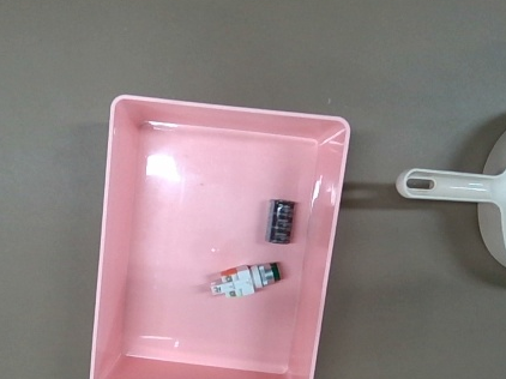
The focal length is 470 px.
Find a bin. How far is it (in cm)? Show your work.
Location: (116, 252)
Opposite edges: (101, 245), (329, 269)
Size in the image = √((329 − 101)² + (269 − 245)²) = 229 px
True size ≈ 24.3 cm
Depth = focal length × true size / size in the image = 470 × 24.3 / 229 = 49.9 cm
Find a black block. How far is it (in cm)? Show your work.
Location: (282, 218)
Opposite edges: (278, 242), (282, 200)
Size in the image = √((282 − 278)² + (242 − 200)²) = 42 px
True size ≈ 5.0 cm
Depth = focal length × true size / size in the image = 470 × 5.0 / 42 = 56.0 cm
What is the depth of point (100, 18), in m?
0.552
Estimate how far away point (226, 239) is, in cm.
58.2
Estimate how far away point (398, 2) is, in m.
0.543
